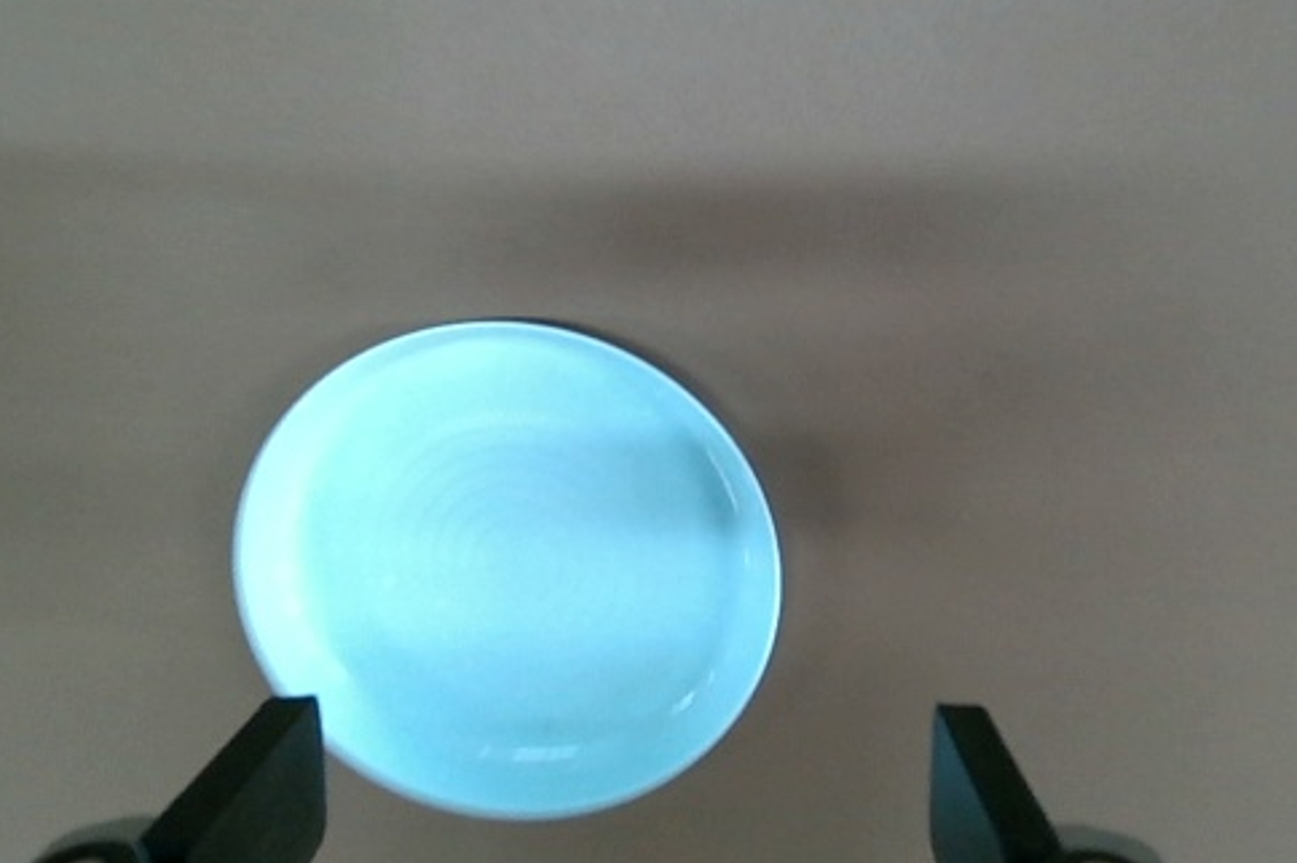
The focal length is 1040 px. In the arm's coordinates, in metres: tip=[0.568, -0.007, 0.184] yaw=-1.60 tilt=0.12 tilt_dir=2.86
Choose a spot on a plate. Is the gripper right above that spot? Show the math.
Plate: pixel (505, 542)
Going straight down, the gripper lands at: (683, 405)
Error right in the picture ≈ -0.064 m
Error up in the picture ≈ -0.052 m
Picture right, in the arm's axes = (cos(yaw), sin(yaw)) = (cos(-1.60), sin(-1.60)) = (-0.029, -1.000)
Picture up, in the arm's axes = (-sin(yaw), cos(yaw)) = (1.000, -0.029)
Move = error right × picture right + error up × picture up = -0.064 × (-0.029, -1.000) + (-0.052) × (1.000, -0.029) = (-0.050, 0.066) m
New position = tip + move = (0.568, -0.007) + (-0.050, 0.066) = (0.518, 0.059) m
Distance to move = √((-0.050)² + 0.066²) = 0.083 m
Lined up (within 0.02 m)? 0.083 ≥ 0.02, so no
